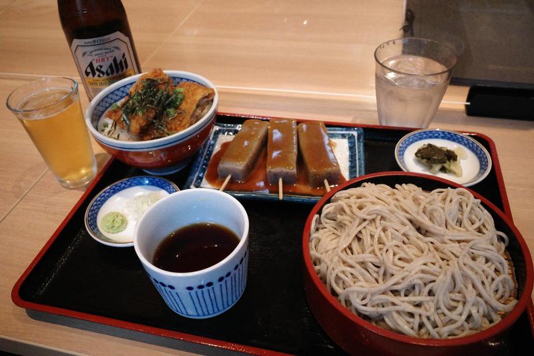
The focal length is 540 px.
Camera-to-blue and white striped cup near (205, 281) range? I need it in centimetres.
around 40.2 cm

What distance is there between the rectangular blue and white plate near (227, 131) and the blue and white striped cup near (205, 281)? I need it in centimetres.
around 24.4 cm

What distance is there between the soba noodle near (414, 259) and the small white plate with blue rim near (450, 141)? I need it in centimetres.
around 19.9 cm

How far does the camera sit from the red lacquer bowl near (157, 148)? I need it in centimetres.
around 51.4 cm

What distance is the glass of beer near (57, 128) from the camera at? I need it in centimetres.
around 53.6 cm

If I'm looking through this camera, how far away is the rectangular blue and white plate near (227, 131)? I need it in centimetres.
around 60.9 cm

